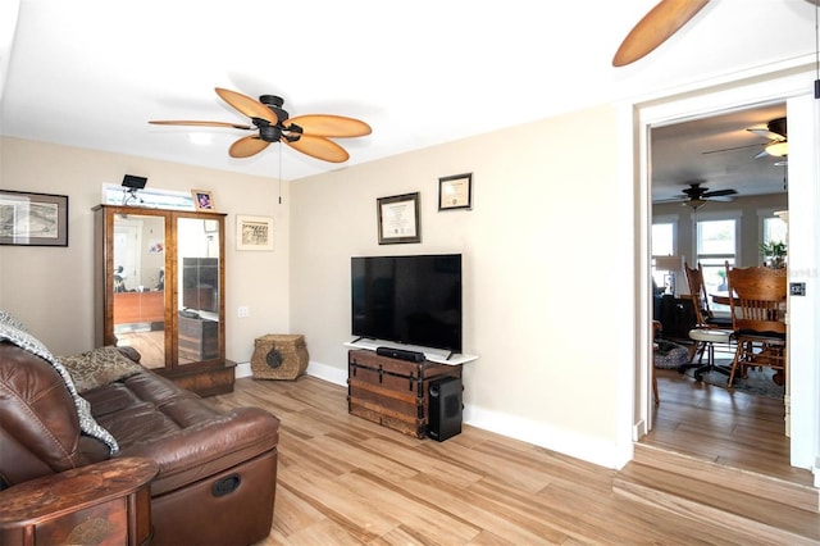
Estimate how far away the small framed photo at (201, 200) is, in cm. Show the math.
Opposite edges: (193, 200), (214, 200)
Actual size ~ 22.8 cm
Size in pixels = 214 - 193 = 21 px
Focal length ~ 430 px
Distance from the camera = focal length * actual size / size in pixels = 430 * 22.8 / 21 = 466.9 cm
